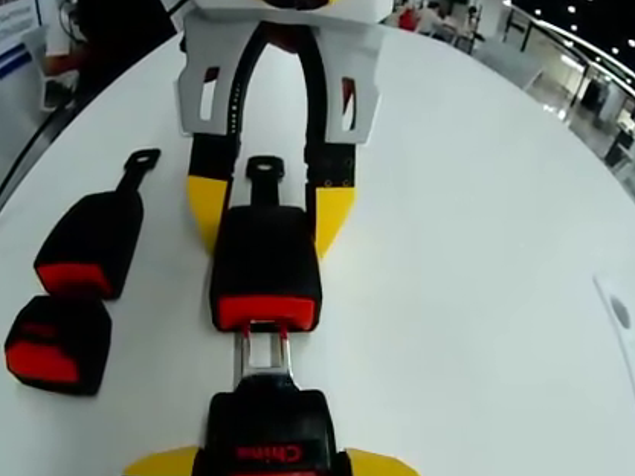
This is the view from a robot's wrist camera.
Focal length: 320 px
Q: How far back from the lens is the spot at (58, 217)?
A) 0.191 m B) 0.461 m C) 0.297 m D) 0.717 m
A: A) 0.191 m
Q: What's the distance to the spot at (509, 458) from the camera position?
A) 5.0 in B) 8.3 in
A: A) 5.0 in
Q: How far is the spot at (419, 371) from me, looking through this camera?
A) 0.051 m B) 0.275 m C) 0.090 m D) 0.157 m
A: D) 0.157 m
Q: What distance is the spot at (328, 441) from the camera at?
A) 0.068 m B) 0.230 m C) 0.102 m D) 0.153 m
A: C) 0.102 m
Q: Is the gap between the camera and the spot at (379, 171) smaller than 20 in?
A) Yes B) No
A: A) Yes
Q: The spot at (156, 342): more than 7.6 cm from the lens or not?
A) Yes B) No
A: A) Yes
